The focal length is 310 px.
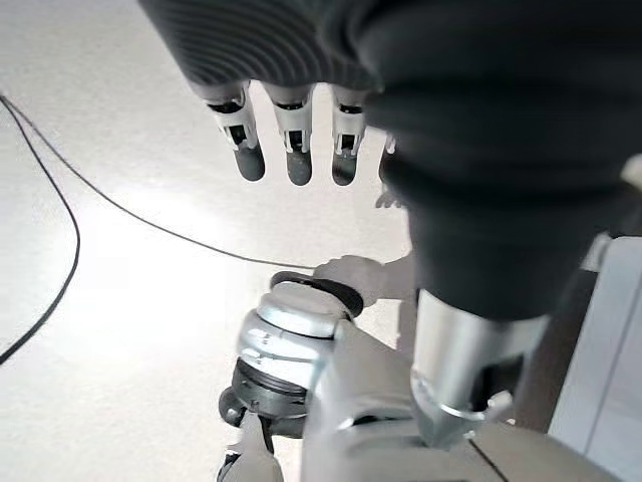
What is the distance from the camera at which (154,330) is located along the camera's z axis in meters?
0.59

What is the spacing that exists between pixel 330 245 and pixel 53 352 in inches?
22.49

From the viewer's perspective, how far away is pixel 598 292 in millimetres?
596

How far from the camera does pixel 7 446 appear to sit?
580 millimetres

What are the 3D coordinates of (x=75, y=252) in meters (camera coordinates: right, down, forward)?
(-0.456, -0.022, 0.580)

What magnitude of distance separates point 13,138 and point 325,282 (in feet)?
2.13

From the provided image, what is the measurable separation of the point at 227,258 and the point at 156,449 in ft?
1.29

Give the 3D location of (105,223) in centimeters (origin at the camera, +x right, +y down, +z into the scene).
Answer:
(-39.9, -7.7, 58.1)

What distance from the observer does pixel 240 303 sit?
0.61 meters

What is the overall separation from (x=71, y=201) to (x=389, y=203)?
63.0 centimetres

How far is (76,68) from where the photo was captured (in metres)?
0.57

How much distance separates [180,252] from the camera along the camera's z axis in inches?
23.39

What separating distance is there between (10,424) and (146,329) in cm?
31.6

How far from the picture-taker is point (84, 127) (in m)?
0.58

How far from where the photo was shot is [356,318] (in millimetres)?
671

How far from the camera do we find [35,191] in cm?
57.5

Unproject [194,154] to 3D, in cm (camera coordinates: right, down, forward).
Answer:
(-23.7, -21.3, 59.3)

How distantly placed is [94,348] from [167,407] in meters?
0.18
